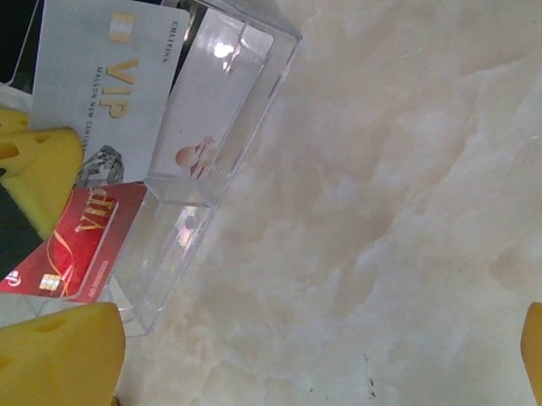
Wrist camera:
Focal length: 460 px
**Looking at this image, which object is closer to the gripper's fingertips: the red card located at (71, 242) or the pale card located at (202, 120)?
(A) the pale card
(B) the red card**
A

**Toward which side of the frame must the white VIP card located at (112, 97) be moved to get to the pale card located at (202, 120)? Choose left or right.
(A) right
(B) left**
A

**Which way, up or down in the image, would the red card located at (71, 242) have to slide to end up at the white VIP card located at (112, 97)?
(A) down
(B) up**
B

